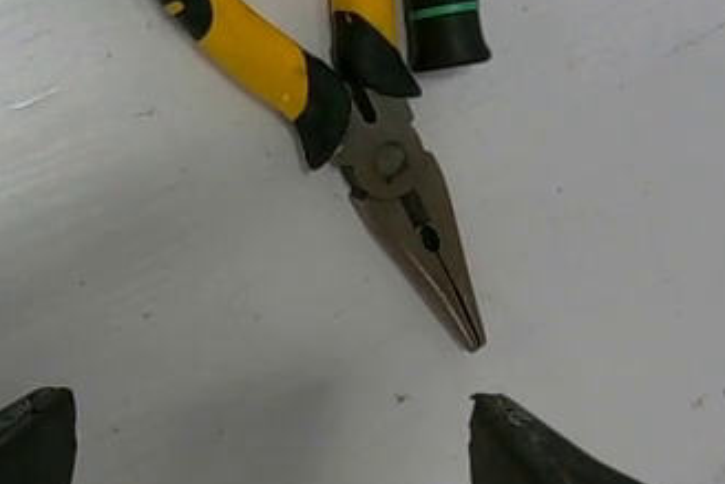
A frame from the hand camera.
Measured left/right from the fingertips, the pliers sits 1.5 centimeters to the right.
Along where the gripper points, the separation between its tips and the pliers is 8.0 centimeters.
